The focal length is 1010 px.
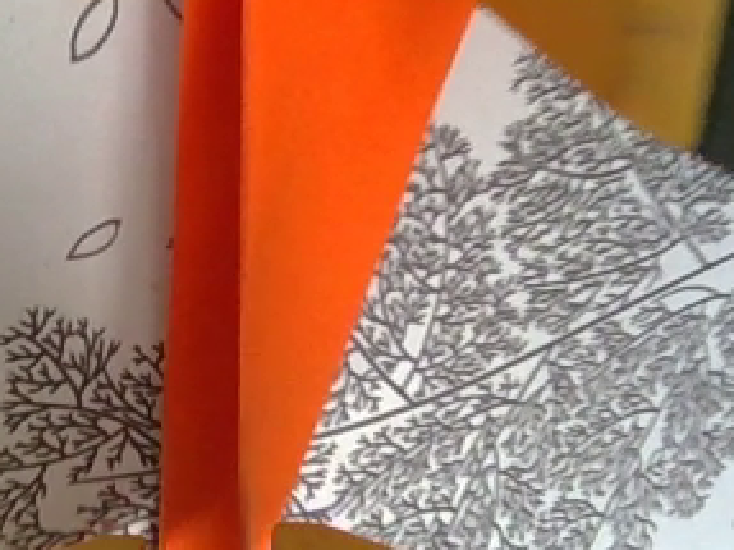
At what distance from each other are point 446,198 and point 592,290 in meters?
0.030

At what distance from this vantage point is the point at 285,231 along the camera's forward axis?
0.101 meters

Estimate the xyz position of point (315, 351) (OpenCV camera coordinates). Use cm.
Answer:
(-0.6, 0.8, 10.8)

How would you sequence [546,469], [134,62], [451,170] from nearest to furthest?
[134,62], [451,170], [546,469]

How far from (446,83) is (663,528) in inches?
3.36

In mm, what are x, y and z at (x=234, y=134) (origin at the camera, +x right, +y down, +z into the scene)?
(-13, -13, 94)

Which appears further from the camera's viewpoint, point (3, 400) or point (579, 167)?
point (579, 167)

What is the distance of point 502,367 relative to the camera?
0.427ft

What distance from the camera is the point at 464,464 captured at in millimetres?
131

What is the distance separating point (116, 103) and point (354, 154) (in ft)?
0.088

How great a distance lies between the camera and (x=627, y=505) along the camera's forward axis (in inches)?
6.11

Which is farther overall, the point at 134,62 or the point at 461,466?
the point at 461,466

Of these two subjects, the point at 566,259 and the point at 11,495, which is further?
the point at 566,259

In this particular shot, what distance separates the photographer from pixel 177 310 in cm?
9.7

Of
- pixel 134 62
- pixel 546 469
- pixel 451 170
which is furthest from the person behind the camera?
pixel 546 469

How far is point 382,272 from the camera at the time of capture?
11.3 centimetres

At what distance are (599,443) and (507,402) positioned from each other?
0.070 ft

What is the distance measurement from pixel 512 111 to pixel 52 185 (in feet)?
0.182

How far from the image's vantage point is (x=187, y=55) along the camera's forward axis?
0.293 ft

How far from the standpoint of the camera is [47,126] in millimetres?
84

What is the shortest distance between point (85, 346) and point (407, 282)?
3.9cm

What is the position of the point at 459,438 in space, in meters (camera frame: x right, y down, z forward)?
(0.011, 0.020, 0.129)

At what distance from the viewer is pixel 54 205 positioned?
0.087m
